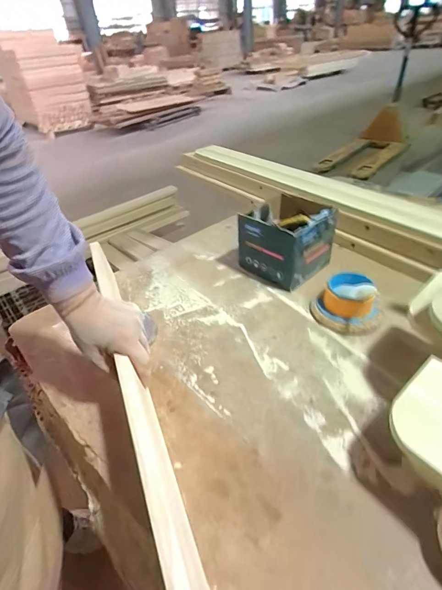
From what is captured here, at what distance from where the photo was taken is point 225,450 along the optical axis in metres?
0.386

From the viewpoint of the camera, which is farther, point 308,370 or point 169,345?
point 169,345

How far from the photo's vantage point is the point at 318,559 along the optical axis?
0.998 ft

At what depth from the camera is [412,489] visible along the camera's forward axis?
1.116 ft

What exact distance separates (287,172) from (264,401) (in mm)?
636

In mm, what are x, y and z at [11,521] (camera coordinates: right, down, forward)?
(-221, 239, 350)

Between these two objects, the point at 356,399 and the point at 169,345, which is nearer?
the point at 356,399

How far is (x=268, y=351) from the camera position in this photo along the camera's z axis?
0.497 metres

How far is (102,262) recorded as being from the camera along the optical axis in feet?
2.074

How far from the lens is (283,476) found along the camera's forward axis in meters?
0.358

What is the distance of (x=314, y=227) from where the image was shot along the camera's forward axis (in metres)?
0.554

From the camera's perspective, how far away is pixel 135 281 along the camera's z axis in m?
0.673

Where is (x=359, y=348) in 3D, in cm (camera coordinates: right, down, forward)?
(20.6, 7.9, 49.3)

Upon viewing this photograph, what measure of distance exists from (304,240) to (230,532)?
0.414m

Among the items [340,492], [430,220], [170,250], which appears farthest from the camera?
[170,250]

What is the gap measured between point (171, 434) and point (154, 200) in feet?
6.982

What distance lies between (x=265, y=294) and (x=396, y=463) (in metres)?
0.321

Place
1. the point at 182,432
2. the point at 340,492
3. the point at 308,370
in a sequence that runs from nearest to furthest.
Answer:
the point at 340,492
the point at 182,432
the point at 308,370

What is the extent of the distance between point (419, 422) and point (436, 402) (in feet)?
0.086

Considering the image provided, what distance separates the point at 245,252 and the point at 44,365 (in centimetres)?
39.0

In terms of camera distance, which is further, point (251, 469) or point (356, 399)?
point (356, 399)

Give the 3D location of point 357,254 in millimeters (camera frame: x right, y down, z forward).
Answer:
(282, -84, 684)

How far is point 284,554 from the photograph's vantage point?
309 millimetres
